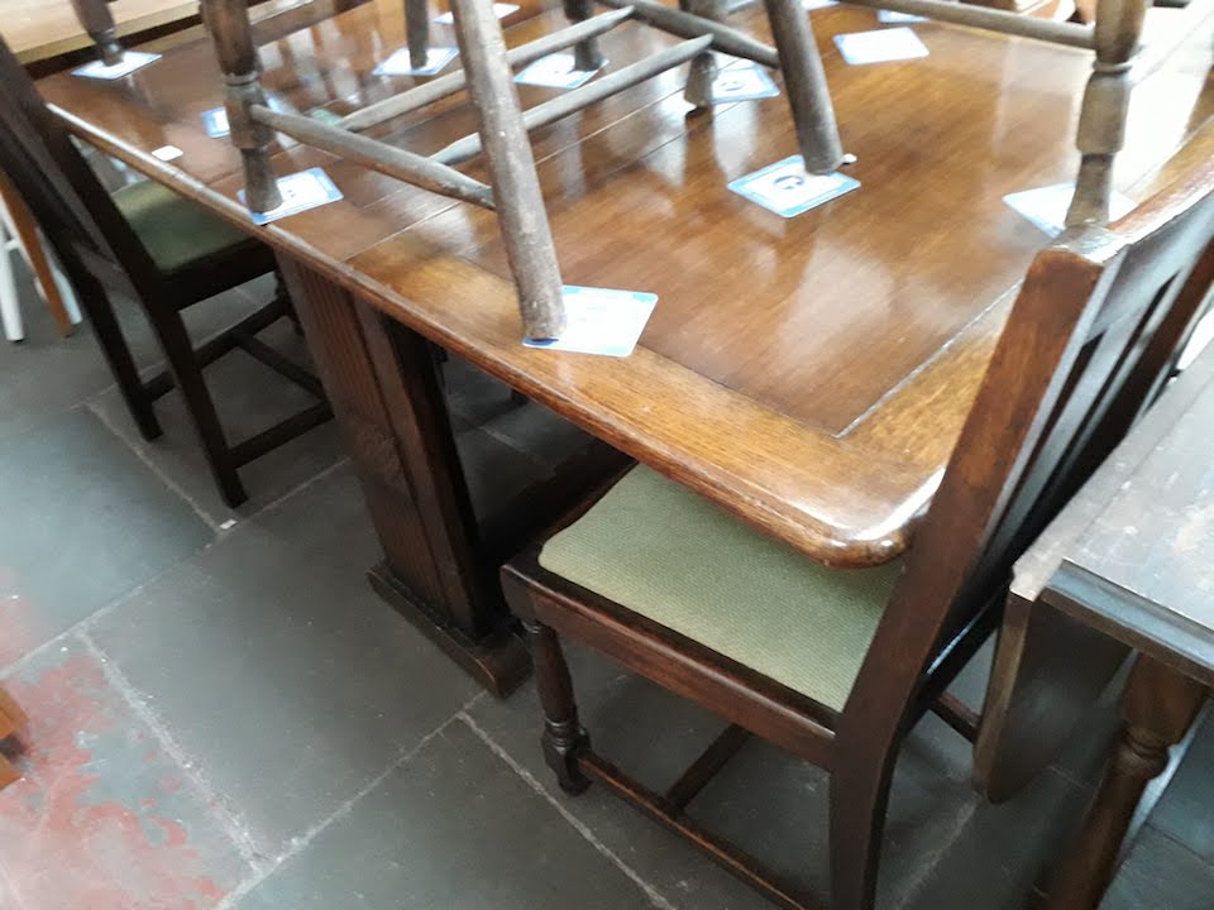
Input: Please work out how wide the grey stone tile @ 286,661 is. Give it in m.
Output: 0.42
Input: Is the breadth of the chair leg @ 196,401 smaller than 0.021 metres? (Y/N)
Output: N
Input: What gripper opening do I need for the chair rung @ 462,77, in m?
Output: 0.02
Input: I'd like the real length of the carved table leg @ 411,478, please. Give it in m.
Output: 0.62
Input: Can you estimate how far the carved table leg @ 411,478 is from the green fabric cushion @ 725,584, in m?
Output: 0.51
